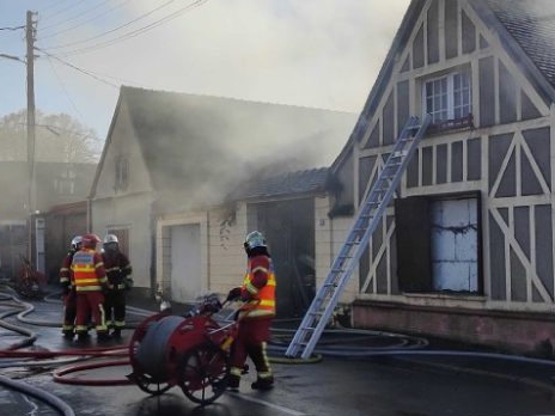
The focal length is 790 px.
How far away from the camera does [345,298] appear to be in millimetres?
15445

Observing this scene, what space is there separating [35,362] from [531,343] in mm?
6962

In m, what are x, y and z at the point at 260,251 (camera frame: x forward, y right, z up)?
(8.82, -0.19, -0.48)

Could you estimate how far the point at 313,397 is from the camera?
27.6 feet

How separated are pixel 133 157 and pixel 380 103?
12.5 meters

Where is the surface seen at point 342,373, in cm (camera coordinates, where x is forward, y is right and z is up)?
(1004, 84, -211)

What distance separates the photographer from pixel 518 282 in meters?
11.7

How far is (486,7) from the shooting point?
12.4 m

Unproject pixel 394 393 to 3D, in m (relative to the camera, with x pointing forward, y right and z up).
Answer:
(8.60, 1.28, -2.04)

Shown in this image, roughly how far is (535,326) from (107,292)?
7.36 m

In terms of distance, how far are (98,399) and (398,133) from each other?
26.2 feet

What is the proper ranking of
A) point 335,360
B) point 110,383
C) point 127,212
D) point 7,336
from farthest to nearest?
point 127,212, point 7,336, point 335,360, point 110,383

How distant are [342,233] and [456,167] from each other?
346cm

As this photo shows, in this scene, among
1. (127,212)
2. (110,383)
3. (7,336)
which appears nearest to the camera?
(110,383)

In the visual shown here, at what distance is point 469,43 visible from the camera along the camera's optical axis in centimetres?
1289

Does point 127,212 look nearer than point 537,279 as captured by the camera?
No

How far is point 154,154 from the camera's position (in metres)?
24.8

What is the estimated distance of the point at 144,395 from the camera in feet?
28.2

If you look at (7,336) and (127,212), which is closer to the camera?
(7,336)

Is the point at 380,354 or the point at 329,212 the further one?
the point at 329,212

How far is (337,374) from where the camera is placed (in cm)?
993

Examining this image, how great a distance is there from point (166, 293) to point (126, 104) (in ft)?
23.4

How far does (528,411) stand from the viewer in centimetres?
765
